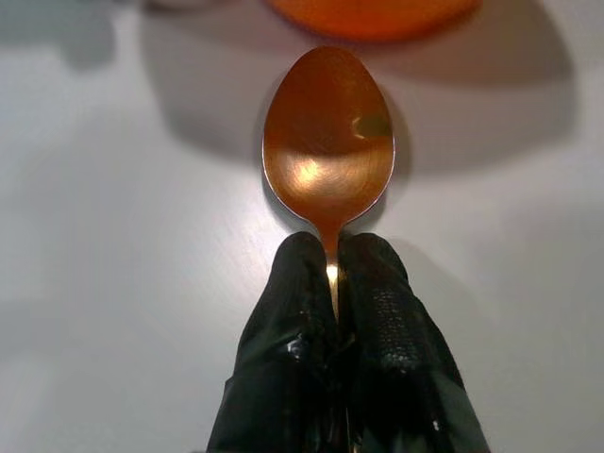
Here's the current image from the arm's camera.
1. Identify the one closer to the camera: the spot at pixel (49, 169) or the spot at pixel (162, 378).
The spot at pixel (162, 378)
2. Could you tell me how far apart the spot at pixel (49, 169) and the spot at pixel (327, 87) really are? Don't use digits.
Four inches
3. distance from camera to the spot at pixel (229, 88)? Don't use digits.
Five inches
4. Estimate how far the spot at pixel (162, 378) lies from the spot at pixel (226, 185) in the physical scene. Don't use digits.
Two inches
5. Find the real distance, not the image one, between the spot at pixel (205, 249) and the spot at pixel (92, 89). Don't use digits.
Three inches
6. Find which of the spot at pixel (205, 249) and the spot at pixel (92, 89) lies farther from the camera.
The spot at pixel (92, 89)
